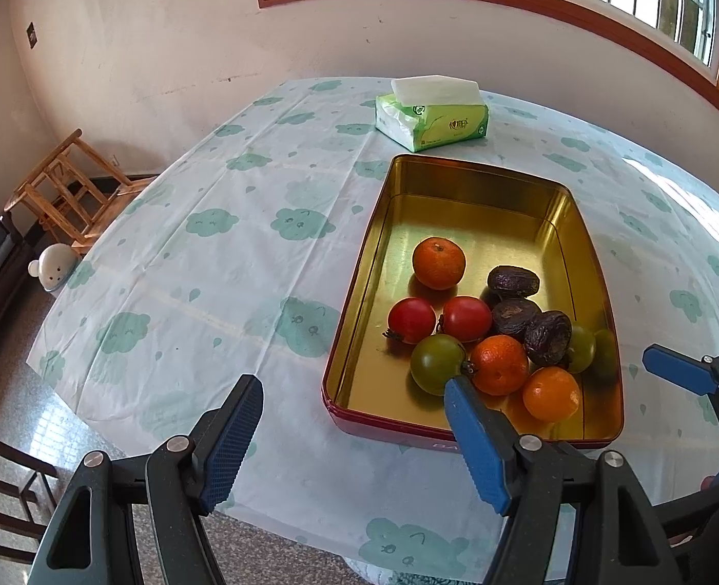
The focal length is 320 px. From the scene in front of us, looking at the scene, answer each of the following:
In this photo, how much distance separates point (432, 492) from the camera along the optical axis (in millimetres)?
156

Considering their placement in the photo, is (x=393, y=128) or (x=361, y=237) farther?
(x=393, y=128)

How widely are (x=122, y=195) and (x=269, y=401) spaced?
1.31m

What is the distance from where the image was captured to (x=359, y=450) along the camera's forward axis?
17.5 cm

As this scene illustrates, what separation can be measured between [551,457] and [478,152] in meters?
0.39

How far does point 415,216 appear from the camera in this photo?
293mm

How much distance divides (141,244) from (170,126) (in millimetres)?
1238

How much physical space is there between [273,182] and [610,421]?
0.39m

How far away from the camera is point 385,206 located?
263mm

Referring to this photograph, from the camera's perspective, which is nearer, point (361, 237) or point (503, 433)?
point (503, 433)

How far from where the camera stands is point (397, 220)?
0.29 meters

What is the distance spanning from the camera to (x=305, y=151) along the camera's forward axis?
0.39m

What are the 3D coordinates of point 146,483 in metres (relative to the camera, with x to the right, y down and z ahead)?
(-0.056, 0.051, 0.058)

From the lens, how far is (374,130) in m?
0.41

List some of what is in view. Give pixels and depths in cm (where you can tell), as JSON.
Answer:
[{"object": "white toy", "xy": [52, 269]}, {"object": "cloud-print tablecloth", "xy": [231, 256], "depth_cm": 27.7}, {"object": "green tissue pack", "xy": [431, 112], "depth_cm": 33.6}, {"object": "gold tin tray", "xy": [478, 205], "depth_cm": 29.8}]

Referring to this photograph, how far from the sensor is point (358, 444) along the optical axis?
17.7cm

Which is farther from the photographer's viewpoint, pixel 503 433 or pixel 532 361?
pixel 532 361

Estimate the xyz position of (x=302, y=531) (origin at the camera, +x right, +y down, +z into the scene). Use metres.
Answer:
(-0.033, 0.141, 0.146)
